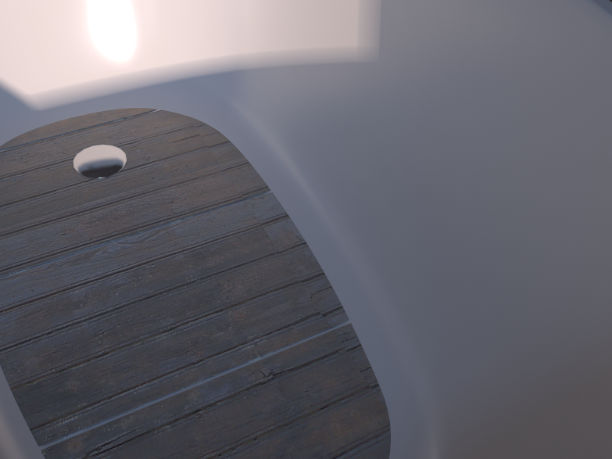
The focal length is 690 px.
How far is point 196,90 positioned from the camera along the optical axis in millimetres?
1767

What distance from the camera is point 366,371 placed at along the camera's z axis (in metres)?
1.26

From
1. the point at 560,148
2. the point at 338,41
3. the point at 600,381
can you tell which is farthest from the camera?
the point at 338,41

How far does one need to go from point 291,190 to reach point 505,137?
603 millimetres

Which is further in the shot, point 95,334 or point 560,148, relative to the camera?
point 95,334

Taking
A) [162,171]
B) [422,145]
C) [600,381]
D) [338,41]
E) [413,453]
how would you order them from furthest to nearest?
1. [162,171]
2. [338,41]
3. [422,145]
4. [413,453]
5. [600,381]

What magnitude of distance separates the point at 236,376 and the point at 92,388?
25 centimetres

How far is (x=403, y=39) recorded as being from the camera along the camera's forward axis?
1260mm

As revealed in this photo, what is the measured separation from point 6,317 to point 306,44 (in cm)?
84

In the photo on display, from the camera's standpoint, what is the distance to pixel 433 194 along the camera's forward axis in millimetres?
1225

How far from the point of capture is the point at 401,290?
1295 millimetres

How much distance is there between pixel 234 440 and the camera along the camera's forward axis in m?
1.15

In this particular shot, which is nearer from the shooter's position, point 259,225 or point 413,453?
point 413,453

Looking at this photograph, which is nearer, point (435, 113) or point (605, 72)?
point (605, 72)

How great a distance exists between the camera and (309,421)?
46.7 inches

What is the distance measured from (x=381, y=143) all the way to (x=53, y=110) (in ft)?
2.84

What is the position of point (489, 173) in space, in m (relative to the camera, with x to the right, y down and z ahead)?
(0.29, -0.09, 1.10)

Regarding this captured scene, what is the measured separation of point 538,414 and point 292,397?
0.43m

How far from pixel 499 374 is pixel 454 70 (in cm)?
49

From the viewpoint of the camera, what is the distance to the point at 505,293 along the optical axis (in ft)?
3.52

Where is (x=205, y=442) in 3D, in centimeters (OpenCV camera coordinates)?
(-17, 35, 115)

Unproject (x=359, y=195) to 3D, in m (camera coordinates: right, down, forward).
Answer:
(0.11, -0.07, 1.41)

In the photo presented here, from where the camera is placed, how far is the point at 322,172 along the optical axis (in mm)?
1510
